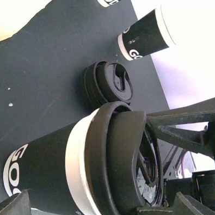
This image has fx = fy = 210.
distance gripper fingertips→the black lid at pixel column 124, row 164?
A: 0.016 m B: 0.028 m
B
